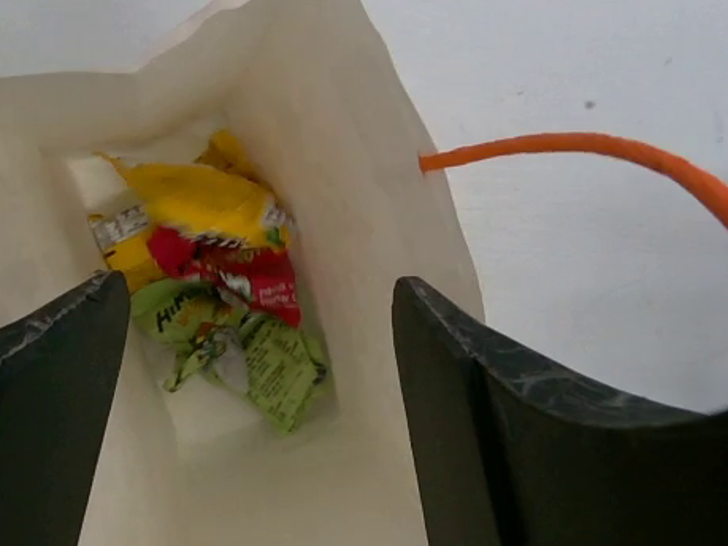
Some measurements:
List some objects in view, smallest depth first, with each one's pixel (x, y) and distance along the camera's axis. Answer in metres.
yellow candy wrapper: [206, 203], 0.360 m
yellow candy wrapper: [122, 238], 0.388 m
red candy wrapper: [262, 280], 0.389 m
green candy wrapper: [278, 367], 0.403 m

